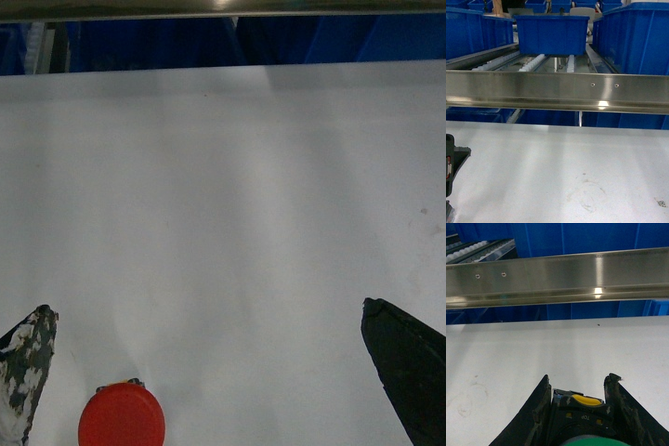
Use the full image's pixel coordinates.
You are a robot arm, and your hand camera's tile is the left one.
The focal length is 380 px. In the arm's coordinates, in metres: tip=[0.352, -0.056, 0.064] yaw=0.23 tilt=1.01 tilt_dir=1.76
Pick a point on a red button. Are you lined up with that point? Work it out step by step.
Red button: pixel (121, 418)
Going straight down, the gripper lands at: (184, 380)
Offset right in the image ≈ -0.031 m
Offset up in the image ≈ -0.023 m
Image right, in the arm's axes = (cos(yaw), sin(yaw)) = (cos(0.23), sin(0.23)) = (0.974, 0.228)
Image up, in the arm's axes = (-sin(yaw), cos(yaw)) = (-0.228, 0.974)
Move = offset right · image right + offset up · image up = -0.031 · (0.974, 0.228) + (-0.023) · (-0.228, 0.974) = (-0.025, -0.029) m
Target = tip + move = (0.352, -0.056) + (-0.025, -0.029) = (0.327, -0.085) m
Length of the move = √((-0.025)² + (-0.029)²) = 0.038 m
Lined up (within 0.02 m)? 0.038 ≥ 0.02, so no
